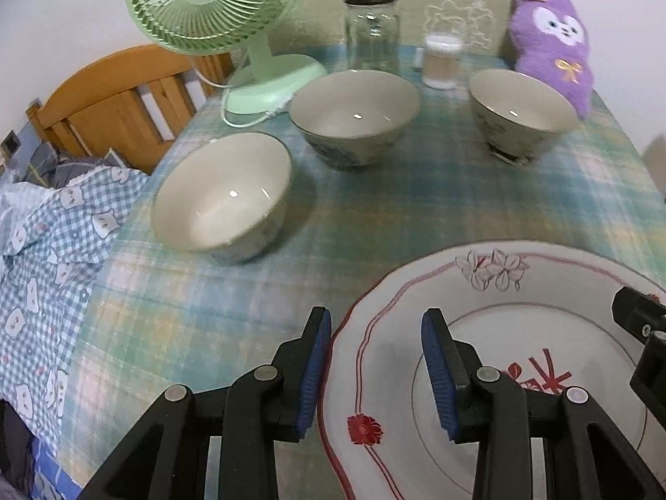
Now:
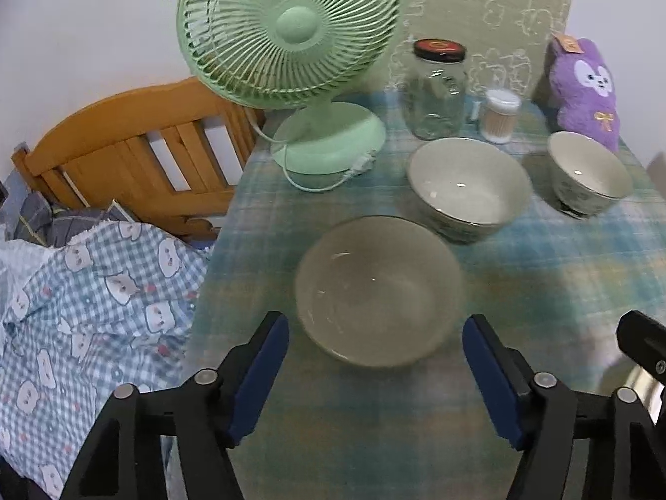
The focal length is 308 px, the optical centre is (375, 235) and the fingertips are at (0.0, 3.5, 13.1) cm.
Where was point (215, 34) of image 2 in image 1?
out of view
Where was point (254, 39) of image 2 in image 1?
out of view
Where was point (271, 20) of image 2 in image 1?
out of view
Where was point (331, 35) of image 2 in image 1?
out of view
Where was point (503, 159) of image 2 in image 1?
[405, 87]
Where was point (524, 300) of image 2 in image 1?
[402, 234]
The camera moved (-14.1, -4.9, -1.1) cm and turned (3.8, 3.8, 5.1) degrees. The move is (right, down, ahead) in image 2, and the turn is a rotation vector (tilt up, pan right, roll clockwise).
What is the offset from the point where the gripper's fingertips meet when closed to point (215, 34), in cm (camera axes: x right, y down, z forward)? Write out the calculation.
Match in image 1: out of view, so can't triangulate
Depth by eye ~ 20.0 cm
Right of the camera ~ -14.1 cm
Down from the camera ~ -17.7 cm
From the fingertips = (right, down, depth) - fingertips = (-14.1, -17.7, 20.0) - (0.0, 3.5, 13.1) = (-14.1, -21.2, 6.9) cm
Between the fingers? no
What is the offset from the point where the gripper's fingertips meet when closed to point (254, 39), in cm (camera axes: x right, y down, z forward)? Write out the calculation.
Match in image 1: out of view, so can't triangulate
Depth by eye ~ 20.8 cm
Right of the camera ~ -10.3 cm
Down from the camera ~ -16.6 cm
From the fingertips = (right, down, depth) - fingertips = (-10.3, -16.6, 20.8) - (0.0, 3.5, 13.1) = (-10.3, -20.1, 7.7) cm
Between the fingers? no
